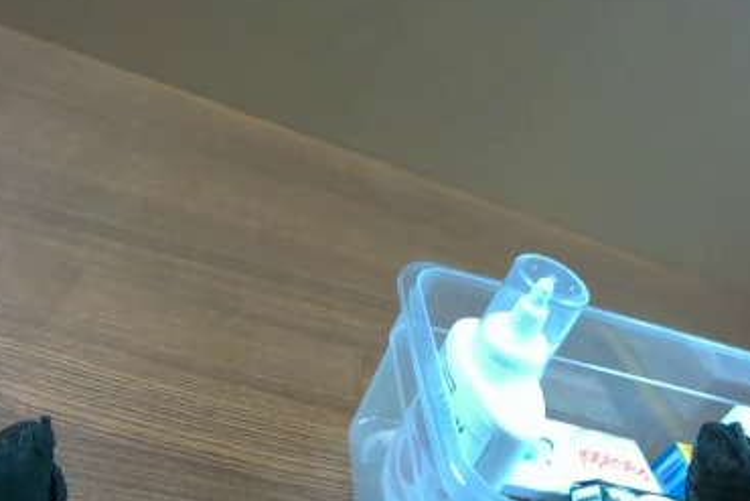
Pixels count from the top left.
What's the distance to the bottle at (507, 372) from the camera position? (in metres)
0.242 m
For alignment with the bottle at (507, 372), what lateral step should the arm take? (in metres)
Right by 0.049 m
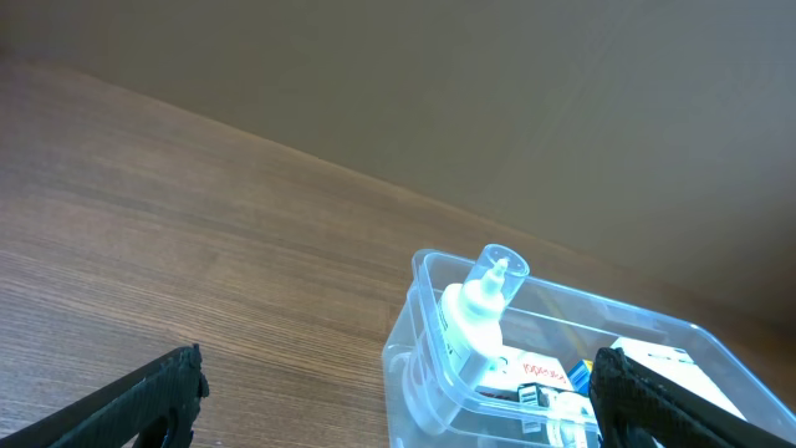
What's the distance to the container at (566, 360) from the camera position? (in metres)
0.388 m
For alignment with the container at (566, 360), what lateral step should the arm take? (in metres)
Right by 0.162 m
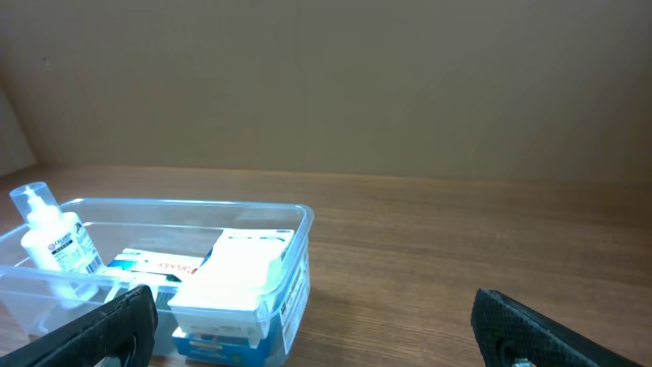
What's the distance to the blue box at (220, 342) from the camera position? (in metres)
0.262 m
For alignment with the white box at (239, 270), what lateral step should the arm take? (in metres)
Left by 0.073 m
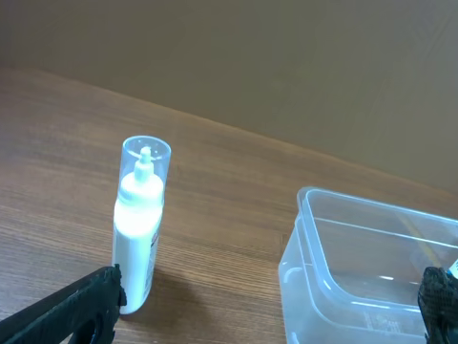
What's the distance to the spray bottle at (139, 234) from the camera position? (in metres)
0.197 m
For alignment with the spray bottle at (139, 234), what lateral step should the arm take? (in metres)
Left by 0.084 m
